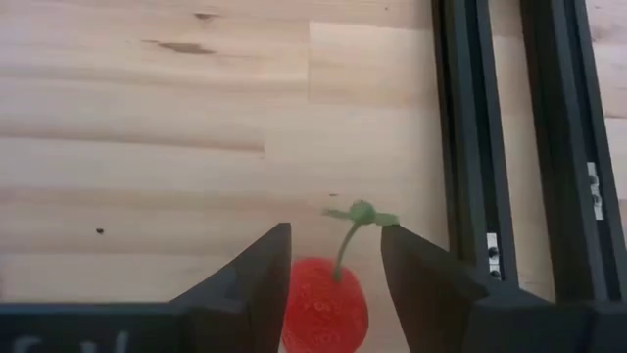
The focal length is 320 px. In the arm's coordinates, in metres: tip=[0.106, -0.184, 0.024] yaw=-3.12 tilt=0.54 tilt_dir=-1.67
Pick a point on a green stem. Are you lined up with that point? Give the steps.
Green stem: pixel (356, 225)
Going straight down, the gripper lands at: (326, 233)
Offset right in the image: about 0.015 m
Offset up in the image: about 0.004 m
Image right, in the arm's axes = (cos(yaw), sin(yaw)) = (cos(-3.12), sin(-3.12)) = (-1.000, -0.022)
Image up, in the arm's axes = (-sin(yaw), cos(yaw)) = (0.022, -1.000)
Move = offset right * image right + offset up * image up = 0.015 * (-1.000, -0.022) + 0.004 * (0.022, -1.000) = (-0.015, -0.004) m
Goal = tip + move = (0.106, -0.184) + (-0.015, -0.004) = (0.091, -0.188) m
Distance to move = sqrt((-0.015)^2 + (-0.004)^2) = 0.016 m
Lined up (within 0.02 m)? 0.016 < 0.02, so yes
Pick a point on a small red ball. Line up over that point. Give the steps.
Small red ball: pixel (325, 327)
Going straight down, the gripper lands at: (326, 233)
Offset right in the image: about -0.003 m
Offset up in the image: about -0.038 m
Image right, in the arm's axes = (cos(yaw), sin(yaw)) = (cos(-3.12), sin(-3.12)) = (-1.000, -0.022)
Image up, in the arm's axes = (-sin(yaw), cos(yaw)) = (0.022, -1.000)
Move = offset right * image right + offset up * image up = -0.003 * (-1.000, -0.022) + (-0.038) * (0.022, -1.000) = (0.002, 0.038) m
Goal = tip + move = (0.106, -0.184) + (0.002, 0.038) = (0.108, -0.146) m
Distance to move = sqrt(0.002^2 + 0.038^2) = 0.038 m
Lined up before moving (within 0.02 m)? 0.038 >= 0.02, so no
